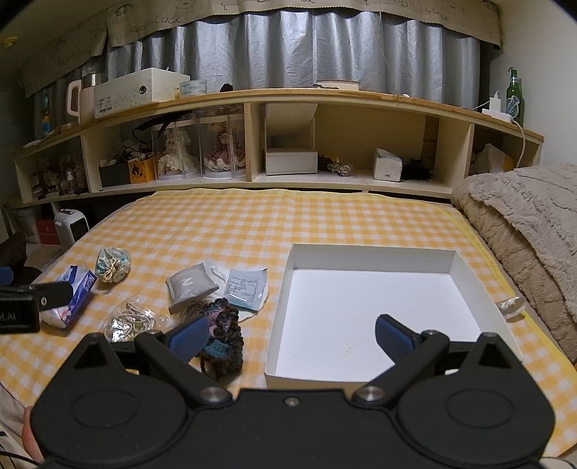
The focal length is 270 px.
The z-distance from the camera to pixel x=456, y=73 is 79.3 centimetres.
In this image, pixel x=294, y=294 is behind pixel x=494, y=346 by roughly 36.1 centimetres.
Measured from the camera, pixel x=501, y=141 is 84.2 centimetres away.
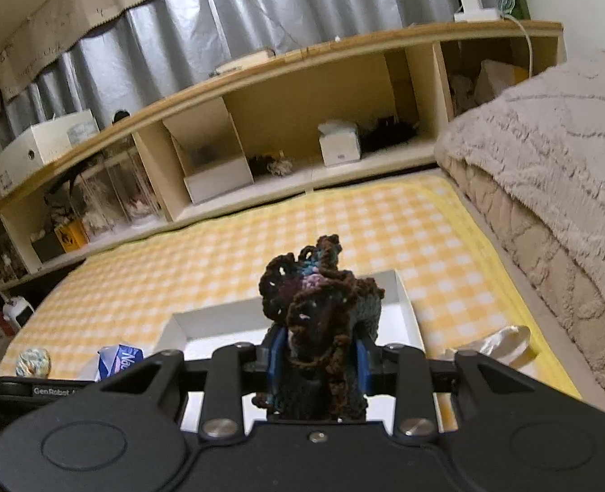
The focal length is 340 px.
The z-distance from the camera to pixel x=543, y=139 is 30.3 centimetres.
In this image, pixel x=233, y=86 is behind pixel x=514, y=270 by roughly 24.4 centimetres.
Measured from the camera, pixel x=370, y=255 is 50.1 centimetres away.
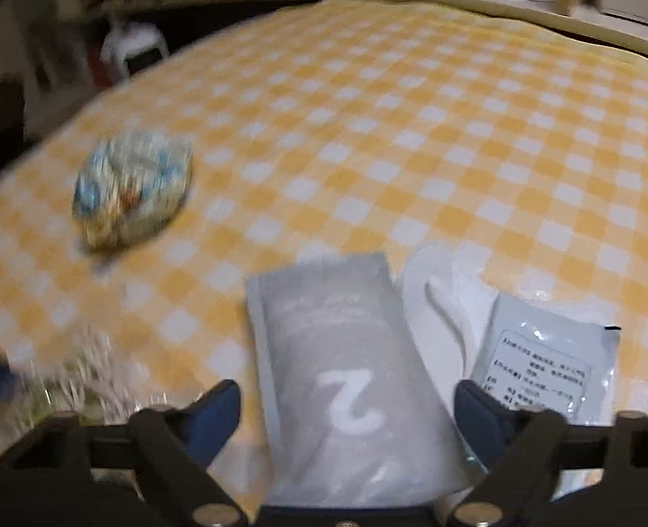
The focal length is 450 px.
The z-distance from the camera to pixel x=18, y=13 is 116.3 centimetres.
In this image, pixel x=184, y=121 is behind pixel x=382, y=201 by roughly 9.2 centimetres.
Measured from the camera, pixel x=592, y=82 is 33.9 centimetres away.
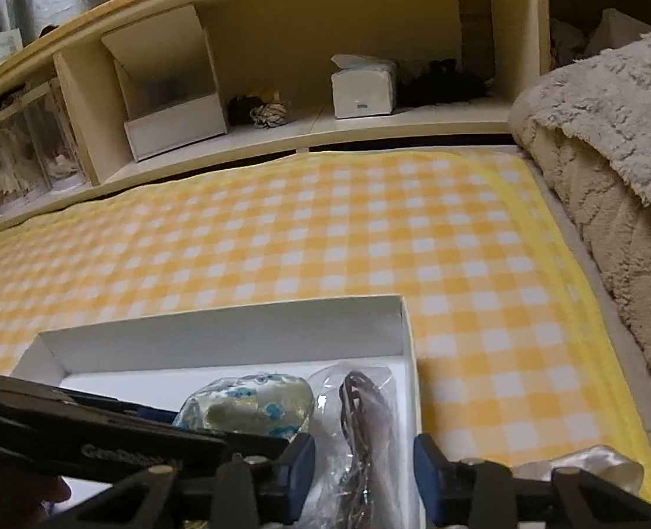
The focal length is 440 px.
The z-distance from the camera to pixel x=463, y=367 is 26.9 centimetres.
In this image, pixel x=269, y=47 is behind pixel x=368, y=441 by roughly 52.4 centimetres.
Measured from the camera, pixel x=412, y=143 is 60.0 centimetres away.
